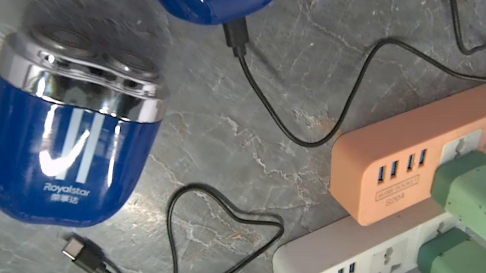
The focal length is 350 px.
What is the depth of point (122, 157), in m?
0.133
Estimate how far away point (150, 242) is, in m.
0.197
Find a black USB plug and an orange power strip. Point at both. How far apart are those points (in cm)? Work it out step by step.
Black USB plug: at (80, 249), depth: about 17.6 cm
Orange power strip: at (390, 155), depth: about 20.1 cm
Offset across the image: about 17.2 cm
Depth offset = 20.1 - 17.6 = 2.5 cm
Distance = sqrt(offset across the image^2 + depth offset^2) = sqrt(17.2^2 + 2.5^2) = 17.4 cm
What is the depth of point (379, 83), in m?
0.212
